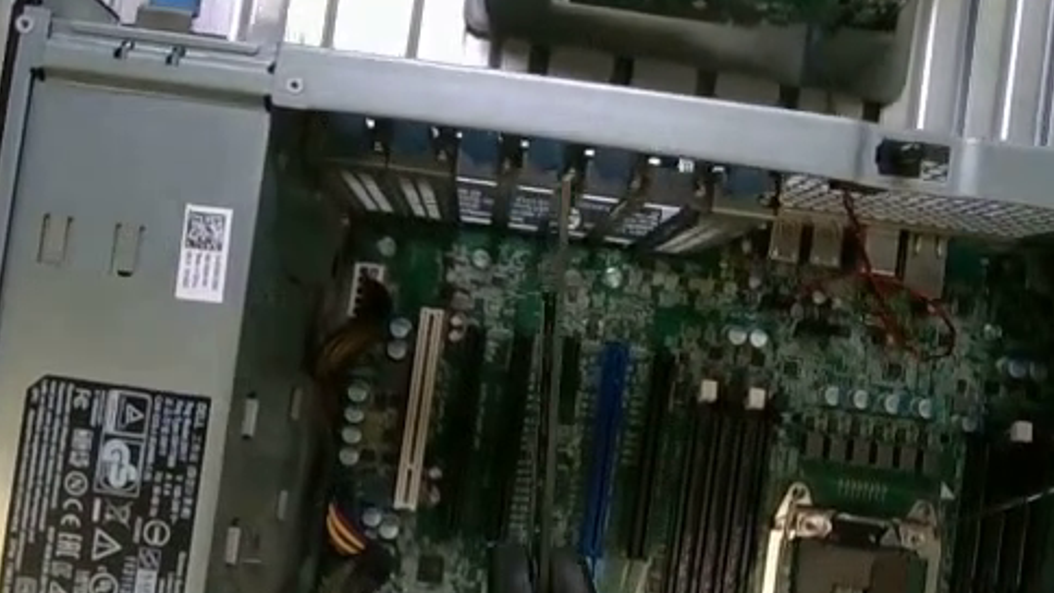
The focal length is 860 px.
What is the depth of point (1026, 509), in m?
0.37
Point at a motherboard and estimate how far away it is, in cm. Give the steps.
Pixel: (778, 395)
Endpoints: (332, 410), (964, 463)
Size in the image = √((964 - 332)² + (463 - 410)²) = 634 px
True size ≈ 28.0 cm
Distance = focal length · true size / size in the image = 860 · 28.0 / 634 = 38.0 cm
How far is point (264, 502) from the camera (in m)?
0.29
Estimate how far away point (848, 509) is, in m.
0.38
